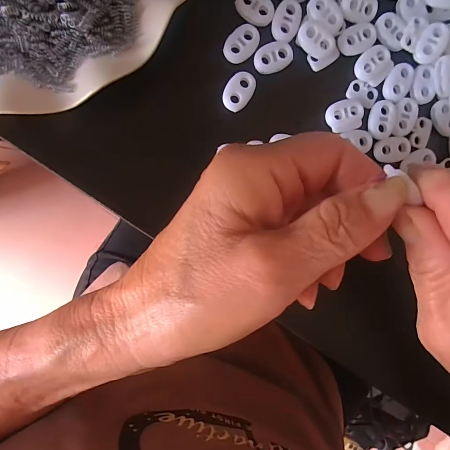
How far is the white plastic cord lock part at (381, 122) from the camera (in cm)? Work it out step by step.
Opposite edges: (381, 100), (381, 140)
Real size ≈ 2.4 cm
Size in the image = 140 − 100 = 40 px
Focal length ≈ 320 px
Distance = focal length × real size ÷ size in the image = 320 × 2.4 ÷ 40 = 19.2 cm
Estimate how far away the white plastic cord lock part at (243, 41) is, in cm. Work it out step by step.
Opposite edges: (256, 28), (226, 59)
Real size ≈ 2.5 cm
Size in the image = √((256 − 226)² + (59 − 28)²) = 43 px
Distance = focal length × real size ÷ size in the image = 320 × 2.5 ÷ 43 = 18.6 cm
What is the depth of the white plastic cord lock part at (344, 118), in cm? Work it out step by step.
Opposite edges: (324, 116), (363, 116)
Real size ≈ 2.3 cm
Size in the image = 363 − 324 = 39 px
Distance = focal length × real size ÷ size in the image = 320 × 2.3 ÷ 39 = 18.9 cm
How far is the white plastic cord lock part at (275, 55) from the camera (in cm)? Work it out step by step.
Opposite edges: (253, 58), (293, 57)
Real size ≈ 2.3 cm
Size in the image = √((293 − 253)² + (58 − 57)²) = 40 px
Distance = focal length × real size ÷ size in the image = 320 × 2.3 ÷ 40 = 18.4 cm
